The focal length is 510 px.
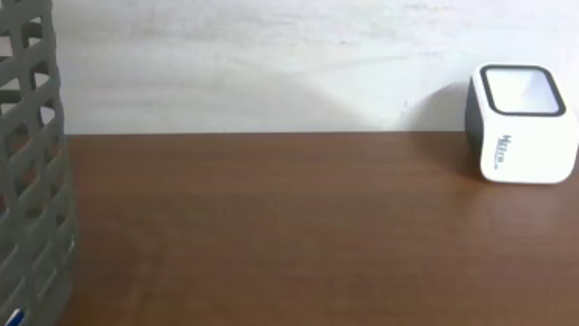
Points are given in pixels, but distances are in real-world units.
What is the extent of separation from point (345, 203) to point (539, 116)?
0.689 feet

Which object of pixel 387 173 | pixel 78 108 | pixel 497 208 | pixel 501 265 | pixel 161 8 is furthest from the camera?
pixel 78 108

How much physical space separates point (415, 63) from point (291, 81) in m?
0.148

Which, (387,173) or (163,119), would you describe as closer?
(387,173)

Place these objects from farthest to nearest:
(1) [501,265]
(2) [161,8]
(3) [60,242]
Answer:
(2) [161,8] → (1) [501,265] → (3) [60,242]

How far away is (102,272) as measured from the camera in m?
0.391

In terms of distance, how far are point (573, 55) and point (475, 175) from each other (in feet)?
0.672

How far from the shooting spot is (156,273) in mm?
389

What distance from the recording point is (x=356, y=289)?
14.68 inches

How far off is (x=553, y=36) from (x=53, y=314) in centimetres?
58.3

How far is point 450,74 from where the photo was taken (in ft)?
2.009

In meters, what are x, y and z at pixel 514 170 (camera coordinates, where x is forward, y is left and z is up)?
(0.508, -0.224, -0.008)

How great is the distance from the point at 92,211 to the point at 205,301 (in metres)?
0.178

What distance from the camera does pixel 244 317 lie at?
1.134 feet

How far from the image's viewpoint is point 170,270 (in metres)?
0.393

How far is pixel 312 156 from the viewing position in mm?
578

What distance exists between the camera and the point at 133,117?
2.099 ft

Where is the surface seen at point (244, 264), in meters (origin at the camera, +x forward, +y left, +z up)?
(0.399, 0.036, -0.081)

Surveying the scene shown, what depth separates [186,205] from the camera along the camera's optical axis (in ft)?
1.584

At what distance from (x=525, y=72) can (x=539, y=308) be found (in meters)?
0.294

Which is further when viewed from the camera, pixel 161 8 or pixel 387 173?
pixel 161 8

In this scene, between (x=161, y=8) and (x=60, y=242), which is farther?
(x=161, y=8)

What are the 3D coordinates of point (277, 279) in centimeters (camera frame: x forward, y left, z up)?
(38.3, 1.0, -9.0)
